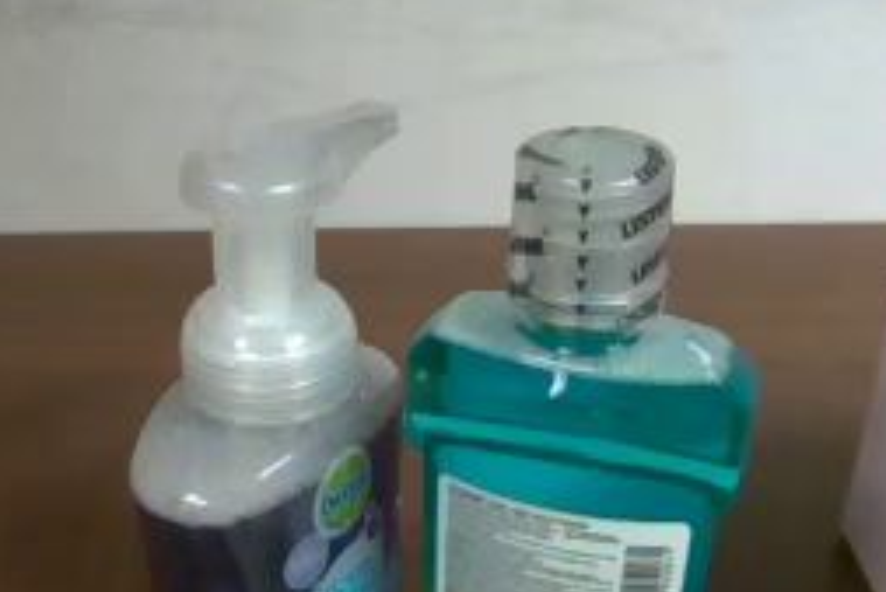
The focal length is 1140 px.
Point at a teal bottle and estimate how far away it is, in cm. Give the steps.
Position in the image: (579, 397)
Edges: (424, 464), (743, 467)
Apparent size = sqrt((743 - 424)^2 + (467 - 464)^2) = 319 px
Real size: about 7.0 cm
Distance = focal length * real size / apparent size = 1140 * 7.0 / 319 = 25.0 cm
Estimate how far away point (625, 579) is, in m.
0.253
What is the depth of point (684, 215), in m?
0.636
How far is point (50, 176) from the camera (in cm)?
62.7
